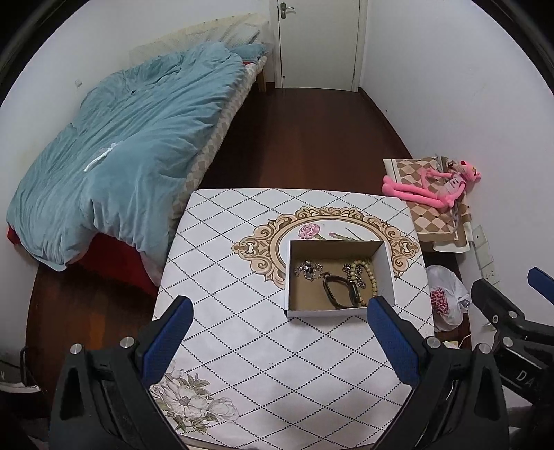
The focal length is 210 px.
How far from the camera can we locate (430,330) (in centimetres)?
32.0

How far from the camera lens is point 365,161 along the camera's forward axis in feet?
4.122

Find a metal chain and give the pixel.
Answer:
(357,277)

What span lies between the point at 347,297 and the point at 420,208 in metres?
0.658

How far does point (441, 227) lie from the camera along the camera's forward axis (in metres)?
0.695

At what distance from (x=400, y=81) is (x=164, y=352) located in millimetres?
1811

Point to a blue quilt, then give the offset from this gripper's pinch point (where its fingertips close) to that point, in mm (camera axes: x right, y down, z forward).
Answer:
[121,149], offset (-391, -248, 260)

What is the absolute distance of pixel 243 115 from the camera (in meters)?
1.611

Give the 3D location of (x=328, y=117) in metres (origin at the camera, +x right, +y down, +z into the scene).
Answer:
(0.421, -0.998, 1.570)

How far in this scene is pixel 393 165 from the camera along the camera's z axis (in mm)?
910

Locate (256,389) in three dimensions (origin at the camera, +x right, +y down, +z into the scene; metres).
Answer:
(-0.038, 0.264, 0.293)

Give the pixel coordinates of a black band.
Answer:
[341,291]

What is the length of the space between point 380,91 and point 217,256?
1.991 m

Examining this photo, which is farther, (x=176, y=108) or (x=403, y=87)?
(x=403, y=87)

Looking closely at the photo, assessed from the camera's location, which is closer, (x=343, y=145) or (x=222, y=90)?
(x=222, y=90)

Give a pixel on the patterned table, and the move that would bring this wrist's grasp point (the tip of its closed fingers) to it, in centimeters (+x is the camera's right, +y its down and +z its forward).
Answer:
(242,339), offset (-6.4, 15.2, 21.2)

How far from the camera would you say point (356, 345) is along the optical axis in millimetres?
326

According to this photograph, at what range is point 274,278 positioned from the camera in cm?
40.2

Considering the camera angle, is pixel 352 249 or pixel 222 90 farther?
pixel 222 90

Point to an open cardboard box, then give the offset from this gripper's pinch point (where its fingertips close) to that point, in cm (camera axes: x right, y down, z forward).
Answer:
[384,267], offset (19.1, 2.3, 21.5)

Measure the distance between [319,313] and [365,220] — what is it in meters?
0.259

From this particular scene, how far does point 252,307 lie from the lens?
37.3 centimetres
